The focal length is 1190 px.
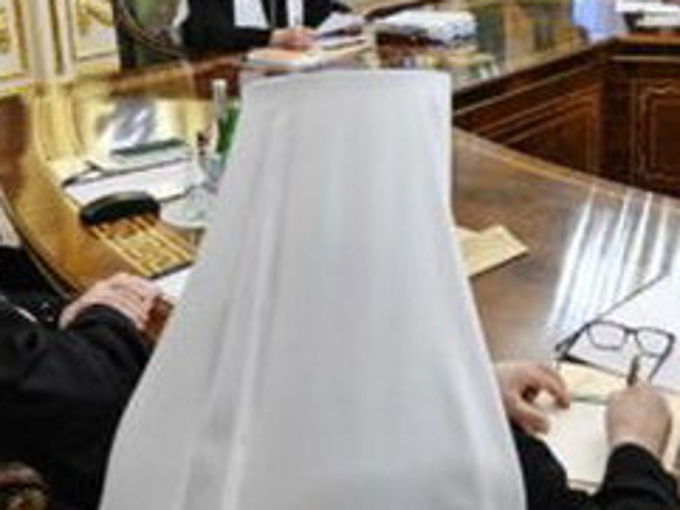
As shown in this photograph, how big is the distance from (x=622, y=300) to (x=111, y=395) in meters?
0.85

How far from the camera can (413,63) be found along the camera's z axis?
3990mm

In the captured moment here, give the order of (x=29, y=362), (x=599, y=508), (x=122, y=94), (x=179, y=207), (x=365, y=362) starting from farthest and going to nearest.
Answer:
(x=122, y=94) > (x=179, y=207) > (x=29, y=362) > (x=599, y=508) > (x=365, y=362)

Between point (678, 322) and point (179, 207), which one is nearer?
point (678, 322)

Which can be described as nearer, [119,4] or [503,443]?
[503,443]

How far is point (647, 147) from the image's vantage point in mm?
4529

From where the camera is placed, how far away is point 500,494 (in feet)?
3.76

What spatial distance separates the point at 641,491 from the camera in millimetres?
1328

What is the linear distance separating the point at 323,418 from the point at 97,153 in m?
2.11

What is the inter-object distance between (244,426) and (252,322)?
94 millimetres

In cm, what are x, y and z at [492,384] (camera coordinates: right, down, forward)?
(15, 13, 116)

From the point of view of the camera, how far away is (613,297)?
204 centimetres

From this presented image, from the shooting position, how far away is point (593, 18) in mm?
4732

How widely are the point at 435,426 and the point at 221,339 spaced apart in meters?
0.21

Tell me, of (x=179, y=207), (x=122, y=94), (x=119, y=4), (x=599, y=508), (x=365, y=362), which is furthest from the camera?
(x=119, y=4)

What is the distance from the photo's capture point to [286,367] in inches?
42.8

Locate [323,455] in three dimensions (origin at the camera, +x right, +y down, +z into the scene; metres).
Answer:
(-0.01, 0.18, 1.09)

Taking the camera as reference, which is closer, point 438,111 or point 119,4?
point 438,111

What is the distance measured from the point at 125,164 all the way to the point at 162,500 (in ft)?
6.22

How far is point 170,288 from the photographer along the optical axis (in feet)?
7.26

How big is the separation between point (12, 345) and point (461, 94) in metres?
2.15

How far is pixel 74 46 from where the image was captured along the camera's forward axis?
7427 mm

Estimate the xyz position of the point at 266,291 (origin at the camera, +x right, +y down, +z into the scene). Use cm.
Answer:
(-6, 3, 109)
